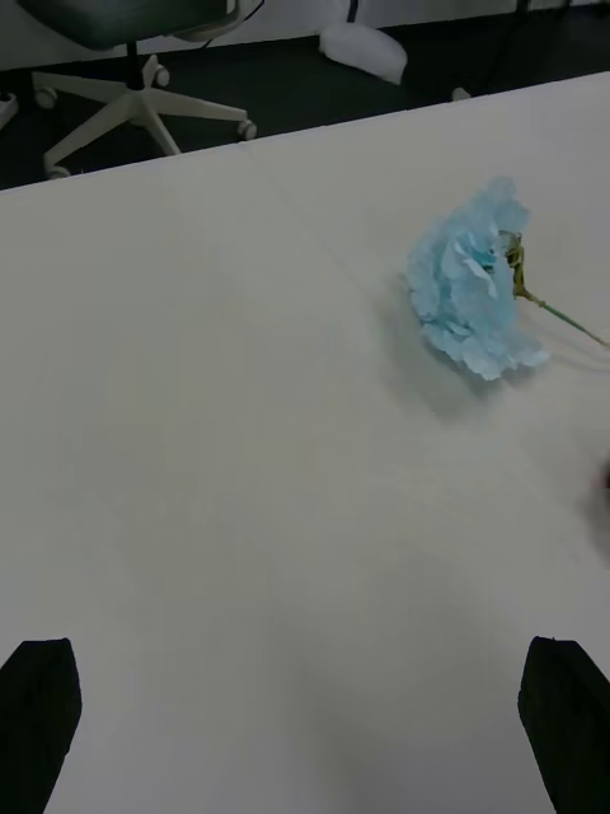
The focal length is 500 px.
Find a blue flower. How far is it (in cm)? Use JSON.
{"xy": [472, 294], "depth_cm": 35.9}
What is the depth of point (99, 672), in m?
0.258
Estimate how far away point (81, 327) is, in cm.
35.9
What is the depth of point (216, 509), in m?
0.312
